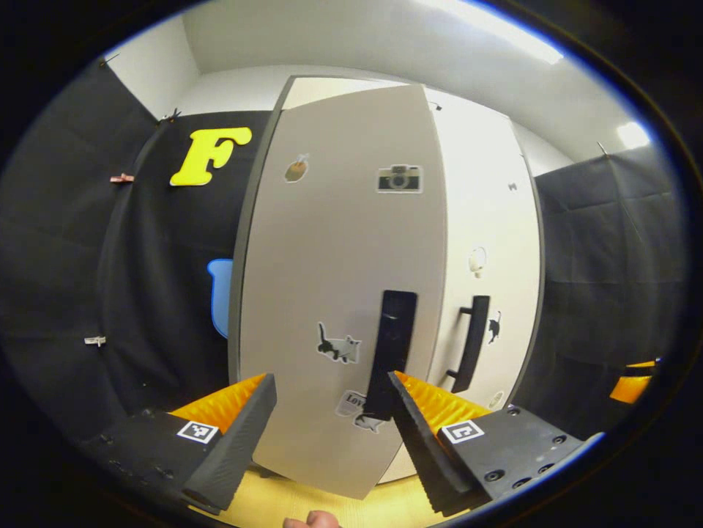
Find the depth of pixel column 197, row 271. (Unit: cm) No need to be exact. Answer: 66 centimeters
From the camera's point of view, is pixel column 278, row 152 or pixel column 153, row 262 farther away? Answer: pixel column 153, row 262
how far away is pixel column 304, row 229 from pixel column 328, row 90
(Unit: cm) No need to be exact. Answer: 37 centimeters
Depth of pixel column 283, row 357 from the viewer? (Unit: cm) No need to be exact. Answer: 27 centimeters
What depth would a depth sensor at the camera report for pixel column 304, row 229? (Unit: cm) No need to be exact. Answer: 28 centimeters
Distance of pixel column 328, row 90 from the lens? (Unit: cm) No need to be exact. Answer: 36 centimeters
I want to know how far pixel column 230, row 433 is from the camera. (Unit: cm) No need to be exact. Answer: 6 centimeters
